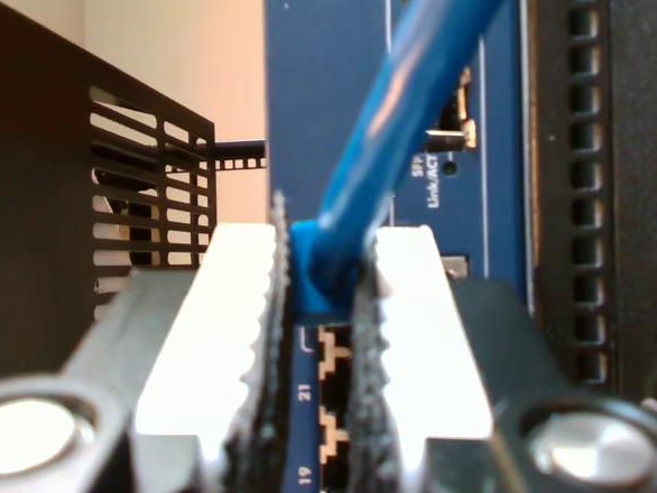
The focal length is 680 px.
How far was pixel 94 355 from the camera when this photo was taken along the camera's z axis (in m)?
0.08

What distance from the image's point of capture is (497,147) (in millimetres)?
118

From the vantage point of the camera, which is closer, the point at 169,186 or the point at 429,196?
the point at 429,196

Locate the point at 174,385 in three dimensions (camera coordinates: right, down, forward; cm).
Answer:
(-1.6, 1.5, 7.2)

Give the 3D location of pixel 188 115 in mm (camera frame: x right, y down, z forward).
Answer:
(-107, -100, 529)

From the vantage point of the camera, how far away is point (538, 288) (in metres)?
0.11

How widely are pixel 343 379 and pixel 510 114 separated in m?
0.06

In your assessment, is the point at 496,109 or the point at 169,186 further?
the point at 169,186

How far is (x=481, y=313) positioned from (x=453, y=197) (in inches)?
1.50

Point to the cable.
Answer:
(332, 276)

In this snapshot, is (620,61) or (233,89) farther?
(233,89)

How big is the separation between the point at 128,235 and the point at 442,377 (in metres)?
0.38

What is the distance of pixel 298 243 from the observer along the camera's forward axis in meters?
0.11

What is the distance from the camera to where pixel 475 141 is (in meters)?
0.12

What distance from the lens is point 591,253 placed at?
0.10 metres

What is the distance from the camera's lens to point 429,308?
86 millimetres

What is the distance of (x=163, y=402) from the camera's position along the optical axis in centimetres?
6.9

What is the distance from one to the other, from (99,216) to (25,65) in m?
0.09
